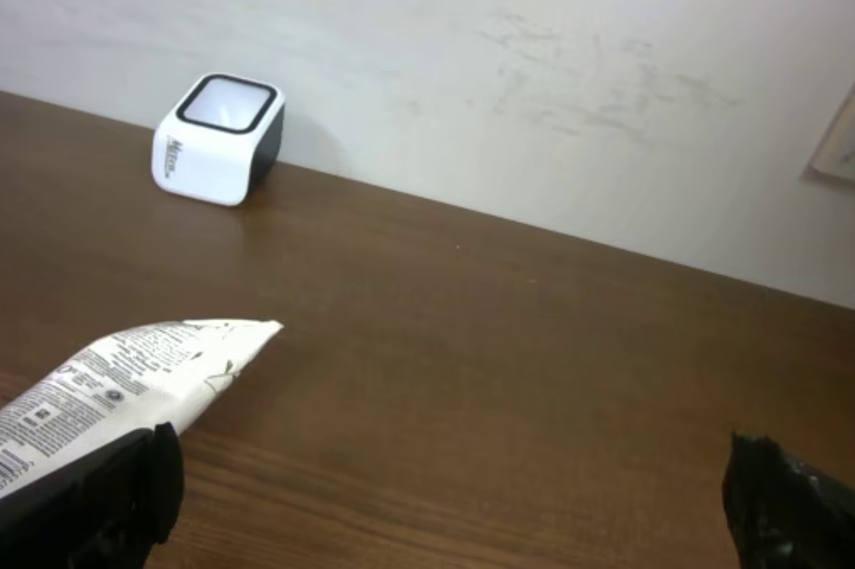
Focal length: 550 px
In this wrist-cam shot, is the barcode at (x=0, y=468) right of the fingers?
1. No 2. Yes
1
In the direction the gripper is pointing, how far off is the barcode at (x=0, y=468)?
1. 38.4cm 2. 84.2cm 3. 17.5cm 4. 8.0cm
4
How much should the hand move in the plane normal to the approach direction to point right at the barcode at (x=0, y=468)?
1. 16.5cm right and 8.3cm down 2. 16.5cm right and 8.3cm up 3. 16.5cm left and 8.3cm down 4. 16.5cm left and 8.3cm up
3
